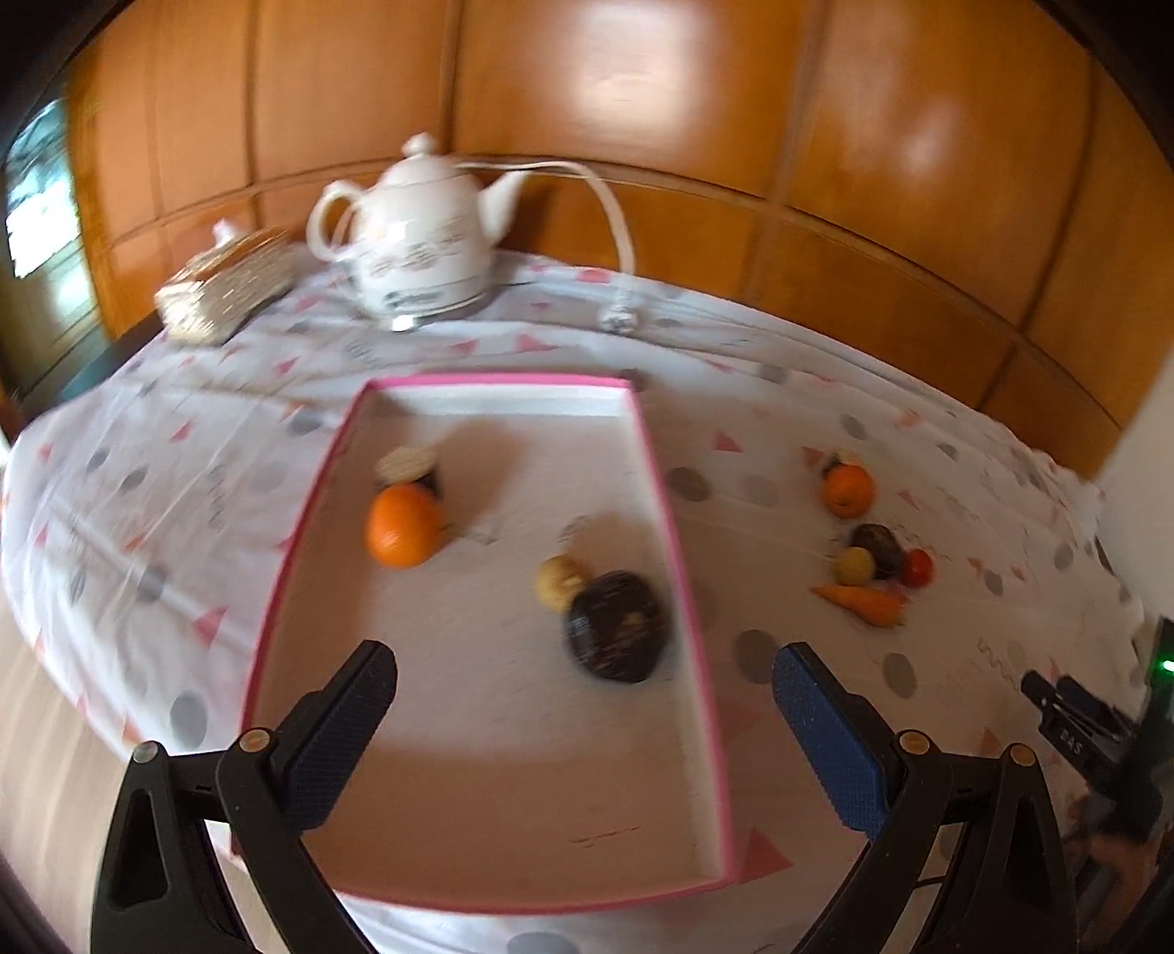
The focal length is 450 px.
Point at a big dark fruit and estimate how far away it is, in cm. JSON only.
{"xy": [617, 627], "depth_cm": 18.2}
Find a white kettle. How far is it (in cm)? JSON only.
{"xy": [425, 230], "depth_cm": 33.7}
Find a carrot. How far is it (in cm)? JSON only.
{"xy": [878, 607], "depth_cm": 22.5}
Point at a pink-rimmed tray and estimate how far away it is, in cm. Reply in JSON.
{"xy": [515, 783], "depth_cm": 15.8}
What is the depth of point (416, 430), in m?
0.292
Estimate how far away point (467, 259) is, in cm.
38.0
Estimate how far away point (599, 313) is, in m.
0.447
